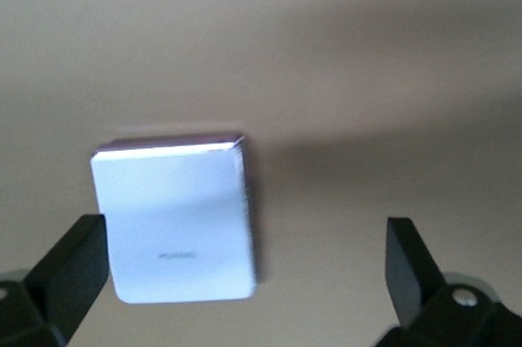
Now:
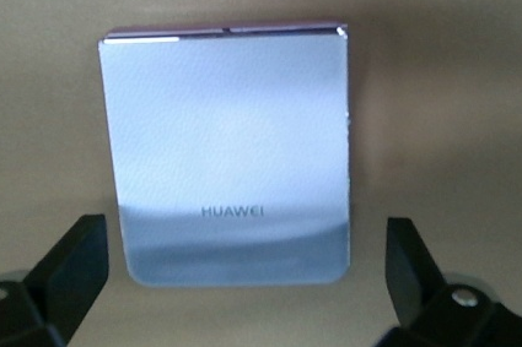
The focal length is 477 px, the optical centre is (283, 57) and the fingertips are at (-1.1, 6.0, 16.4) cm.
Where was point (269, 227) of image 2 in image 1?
[202, 265]
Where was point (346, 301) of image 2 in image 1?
[263, 308]
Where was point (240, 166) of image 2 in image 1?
[180, 228]
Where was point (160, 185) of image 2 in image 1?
[132, 241]
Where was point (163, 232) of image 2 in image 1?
[136, 269]
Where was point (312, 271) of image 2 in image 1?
[231, 292]
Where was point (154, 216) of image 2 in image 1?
[129, 259]
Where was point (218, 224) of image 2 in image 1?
[169, 264]
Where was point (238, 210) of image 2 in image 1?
[181, 254]
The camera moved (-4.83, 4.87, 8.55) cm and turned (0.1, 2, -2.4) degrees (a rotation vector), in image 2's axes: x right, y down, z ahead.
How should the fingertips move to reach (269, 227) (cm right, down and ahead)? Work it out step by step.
Same point in image 1: (202, 265)
Lens distortion: small
With the camera's turn undone = (202, 265) rotated by (-0.1, -2, 2.4) degrees = (176, 263)
Shift in x = 176 - 269 = -93 px
Pixels from centre = 176 - 283 = -107 px
Depth = (focal length × move right - pixels from centre × move ahead) / shift = (477 × (-4.83) - (-107) × 8.55) / (-93) = (-2303.91 - (-914.85)) / (-93) = -1389.06 / (-93) = 14.9 cm
Right of the camera = (x - centre x) × depth / focal length = (269 - 283) × 14.9 / 477 = -0.4 cm
Down from the camera = (y - centre y) × depth / focal length = (227 - 57) × 14.9 / 477 = 5.3 cm
Offset = (right, down, depth) - fingertips = (-0.4, 5.3, 14.9) - (-1.1, 6.0, 16.4) = (0.7, -0.7, -1.5) cm
Between the fingers? yes
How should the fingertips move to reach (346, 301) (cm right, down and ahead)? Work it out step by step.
Same point in image 1: (263, 308)
Lens distortion: small
With the camera's turn undone = (263, 308) rotated by (-0.1, -2, 2.4) degrees = (236, 308)
Shift in x = 236 - 346 = -110 px
Pixels from centre = 236 - 283 = -47 px
Depth = (focal length × move right - pixels from centre × move ahead) / shift = (477 × (-4.83) - (-47) × 8.55) / (-110) = (-2303.91 - (-401.85)) / (-110) = -1902.06 / (-110) = 17.3 cm
Right of the camera = (x - centre x) × depth / focal length = (346 - 283) × 17.3 / 477 = 2.3 cm
Down from the camera = (y - centre y) × depth / focal length = (301 - 57) × 17.3 / 477 = 8.8 cm
Offset = (right, down, depth) - fingertips = (2.3, 8.8, 17.3) - (-1.1, 6.0, 16.4) = (3.4, 2.8, 0.9) cm
Between the fingers? no
